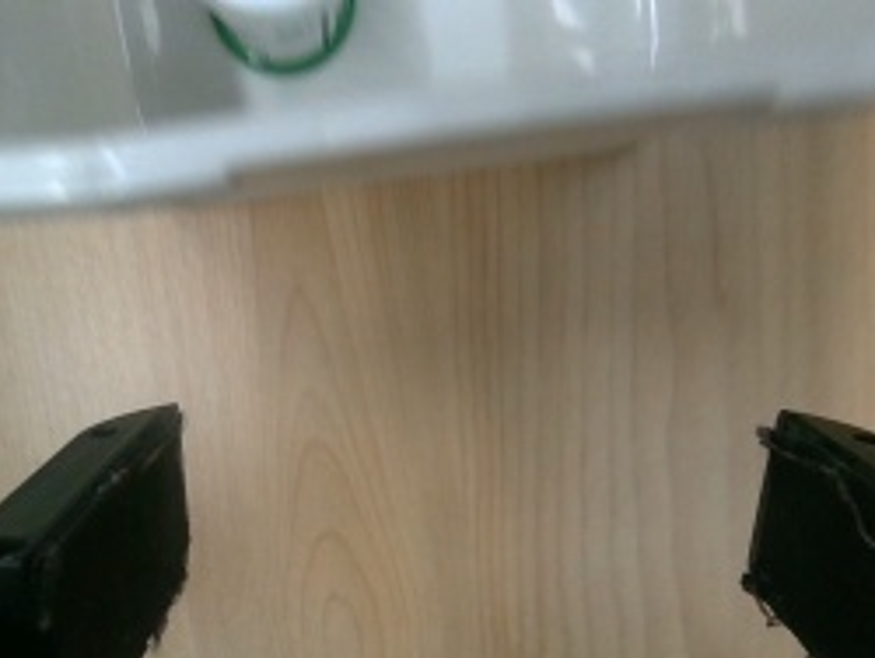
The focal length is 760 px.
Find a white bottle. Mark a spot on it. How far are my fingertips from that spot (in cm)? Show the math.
Where the fingertips would meet: pixel (454, 463), depth ~ 11.2 cm
White bottle: pixel (295, 40), depth ~ 21.3 cm
Ahead = object depth - fingertip depth = 21.3 - 11.2 = 10.1 cm
Right of the fingertips ~ -3.6 cm
Down from the fingertips ~ -11.3 cm
Total distance = sqrt(ahead**2 + right**2 + down**2) = sqrt(10.1**2 + (-3.6)**2 + (-11.3)**2) = 15.6 cm
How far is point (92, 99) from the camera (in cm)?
21.1
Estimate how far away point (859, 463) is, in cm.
8.4
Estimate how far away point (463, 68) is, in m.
0.216
